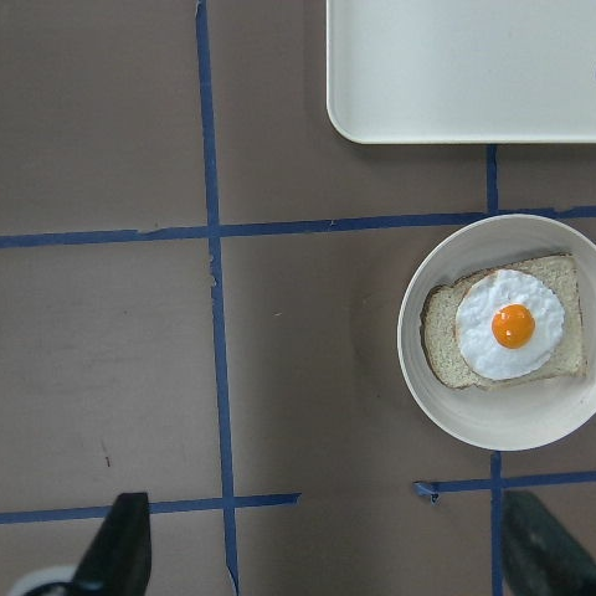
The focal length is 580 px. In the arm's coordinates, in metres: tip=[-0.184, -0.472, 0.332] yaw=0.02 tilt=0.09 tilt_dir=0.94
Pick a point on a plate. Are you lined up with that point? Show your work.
Plate: at (529, 415)
Going straight down, the gripper lands at: (272, 350)
Gap right in the image ≈ 0.223 m
Gap up in the image ≈ -0.061 m
Image right, in the arm's axes = (cos(yaw), sin(yaw)) = (cos(0.02), sin(0.02)) = (1.000, 0.020)
Image up, in the arm's axes = (-sin(yaw), cos(yaw)) = (-0.020, 1.000)
Move = gap right · image right + gap up · image up = 0.223 · (1.000, 0.020) + (-0.061) · (-0.020, 1.000) = (0.224, -0.057) m
Target = tip + move = (-0.184, -0.472) + (0.224, -0.057) = (0.040, -0.529) m
Distance to move = √(0.224² + (-0.057)²) = 0.231 m
Lined up (within 0.02 m)? 0.231 ≥ 0.02, so no
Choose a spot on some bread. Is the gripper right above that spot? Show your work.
Bread: at (554, 270)
Going straight down, the gripper lands at: (272, 350)
Gap right in the image ≈ 0.236 m
Gap up in the image ≈ 0.065 m
Image right, in the arm's axes = (cos(yaw), sin(yaw)) = (cos(0.02), sin(0.02)) = (1.000, 0.020)
Image up, in the arm's axes = (-sin(yaw), cos(yaw)) = (-0.020, 1.000)
Move = gap right · image right + gap up · image up = 0.236 · (1.000, 0.020) + 0.065 · (-0.020, 1.000) = (0.235, 0.070) m
Target = tip + move = (-0.184, -0.472) + (0.235, 0.070) = (0.051, -0.402) m
Distance to move = √(0.235² + 0.070²) = 0.245 m
Lined up (within 0.02 m)? 0.245 ≥ 0.02, so no
